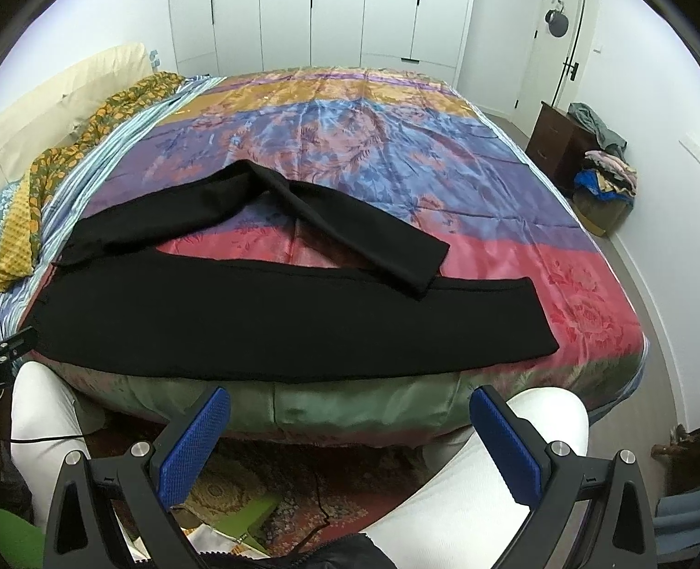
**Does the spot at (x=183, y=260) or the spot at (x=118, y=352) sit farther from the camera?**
the spot at (x=183, y=260)

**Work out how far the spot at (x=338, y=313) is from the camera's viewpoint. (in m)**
roughly 0.327 meters

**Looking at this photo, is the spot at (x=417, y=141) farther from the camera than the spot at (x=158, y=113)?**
no

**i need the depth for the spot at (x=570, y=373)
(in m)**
roughly 0.288 meters

